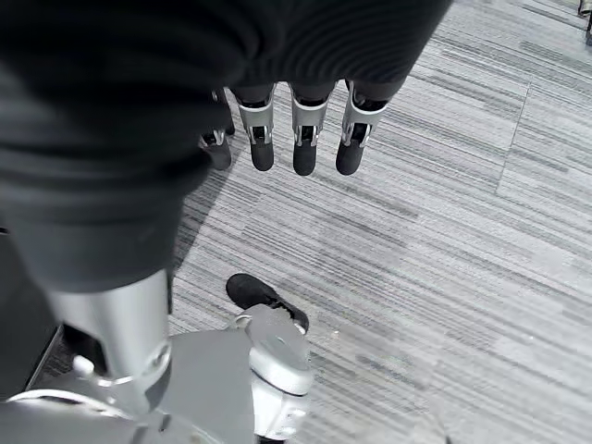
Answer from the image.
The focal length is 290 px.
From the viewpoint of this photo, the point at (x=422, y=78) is 27.0 inches away.
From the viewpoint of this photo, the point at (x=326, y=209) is 24.5 inches away.
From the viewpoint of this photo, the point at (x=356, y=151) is 6.3 inches away.
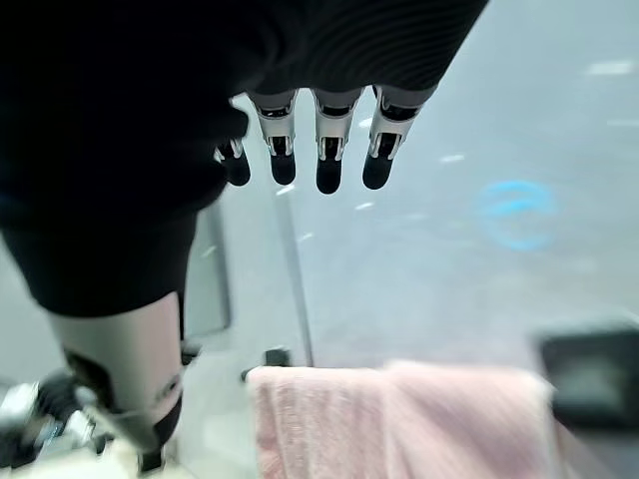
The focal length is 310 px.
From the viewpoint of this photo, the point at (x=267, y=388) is 14.4 inches away.
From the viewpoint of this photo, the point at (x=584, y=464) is 8.1 inches away.
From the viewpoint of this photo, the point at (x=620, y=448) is 7.6 inches away.
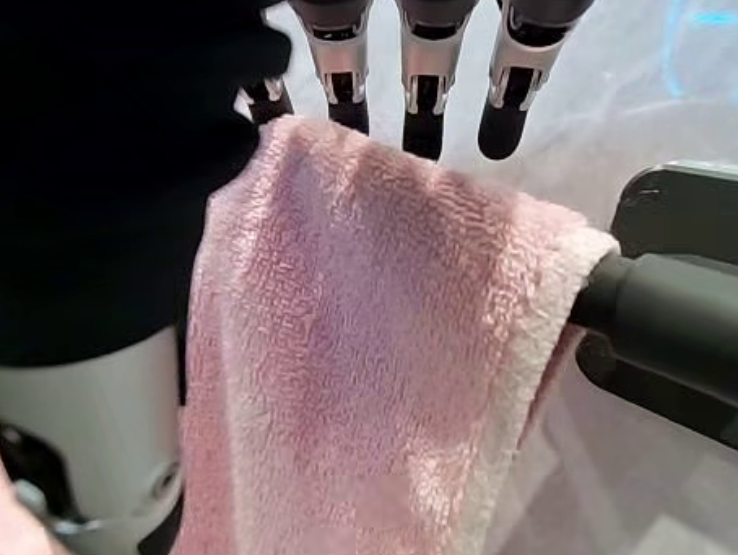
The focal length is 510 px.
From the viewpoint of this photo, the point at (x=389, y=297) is 5.3 inches away.
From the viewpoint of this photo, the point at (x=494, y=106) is 5.5 inches away.
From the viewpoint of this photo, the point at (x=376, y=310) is 5.5 inches away.
